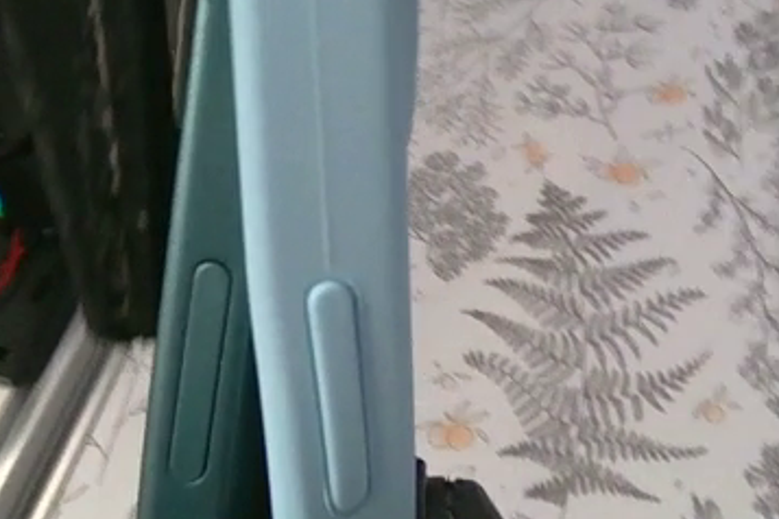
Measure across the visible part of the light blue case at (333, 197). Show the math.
Actual span: about 1.1 cm
Opposite edges: (243, 199), (405, 196)
Span in the image = sqrt((405 - 243)^2 + (199 - 196)^2) = 162 px
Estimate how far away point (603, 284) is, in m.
0.410
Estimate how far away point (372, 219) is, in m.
0.063
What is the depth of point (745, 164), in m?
0.439
